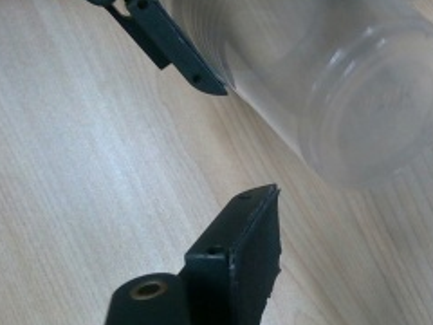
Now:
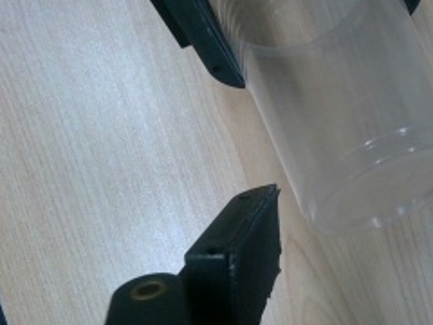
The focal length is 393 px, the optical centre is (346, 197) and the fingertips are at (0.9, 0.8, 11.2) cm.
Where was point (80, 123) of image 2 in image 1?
[57, 181]
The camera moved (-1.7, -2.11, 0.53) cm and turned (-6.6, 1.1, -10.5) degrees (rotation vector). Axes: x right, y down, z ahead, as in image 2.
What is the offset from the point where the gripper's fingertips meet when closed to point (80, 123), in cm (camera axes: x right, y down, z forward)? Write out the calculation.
Same point in image 1: (57, 181)
Lens distortion: small
With the camera's turn undone = (57, 181) rotated by (6.6, -1.1, 10.5) degrees = (52, 80)
Shift in y = 80 − 123 = -43 px
Pixels from centre = 80 − 197 = -117 px
Depth = (focal length × move down − pixels from centre × move ahead) ÷ shift = (393 × (-2.11) − (-117) × 0.53) ÷ (-43) = (-829.23 − (-62.01)) ÷ (-43) = -767.22 ÷ (-43) = 17.8 cm
Right of the camera ≈ -12.2 cm
Down from the camera ≈ -3.4 cm
Offset = (right, down, depth) − fingertips = (-12.2, -3.4, 17.8) − (0.9, 0.8, 11.2) = (-13.1, -4.2, 6.6) cm
If I closed now, would that point be between the fingertips? no
